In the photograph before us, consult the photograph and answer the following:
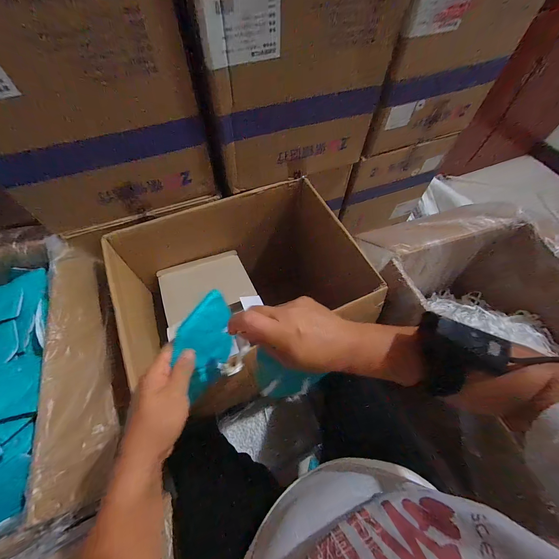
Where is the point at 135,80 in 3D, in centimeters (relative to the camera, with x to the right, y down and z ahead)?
(-25.6, -35.4, 47.2)

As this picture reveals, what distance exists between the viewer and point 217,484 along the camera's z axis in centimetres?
51.7

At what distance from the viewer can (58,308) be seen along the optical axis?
0.541 metres

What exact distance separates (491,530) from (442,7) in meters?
0.822

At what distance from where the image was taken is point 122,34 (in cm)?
42.0

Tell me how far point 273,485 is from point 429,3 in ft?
3.370

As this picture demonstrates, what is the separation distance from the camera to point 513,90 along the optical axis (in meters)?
1.219

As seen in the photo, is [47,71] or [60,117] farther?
[60,117]

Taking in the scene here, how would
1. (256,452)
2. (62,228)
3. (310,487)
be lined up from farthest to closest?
1. (256,452)
2. (62,228)
3. (310,487)

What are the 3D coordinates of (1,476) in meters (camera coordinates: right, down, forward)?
(-0.459, 0.327, 0.423)

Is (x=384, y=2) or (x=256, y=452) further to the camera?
(x=256, y=452)

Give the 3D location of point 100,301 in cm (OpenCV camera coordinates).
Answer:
(-43.6, 5.6, 63.3)

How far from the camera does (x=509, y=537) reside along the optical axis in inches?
6.58

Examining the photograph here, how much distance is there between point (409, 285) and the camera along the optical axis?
0.593 m

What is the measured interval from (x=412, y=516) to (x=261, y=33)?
700 mm

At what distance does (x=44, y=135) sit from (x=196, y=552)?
31.30 inches

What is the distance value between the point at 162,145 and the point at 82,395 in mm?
528

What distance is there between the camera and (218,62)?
0.474 meters

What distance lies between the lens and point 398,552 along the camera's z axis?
196 millimetres

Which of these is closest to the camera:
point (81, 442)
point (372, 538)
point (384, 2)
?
point (372, 538)

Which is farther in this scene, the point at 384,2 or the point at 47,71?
the point at 384,2

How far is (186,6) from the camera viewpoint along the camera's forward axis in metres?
0.410

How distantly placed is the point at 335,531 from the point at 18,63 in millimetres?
735
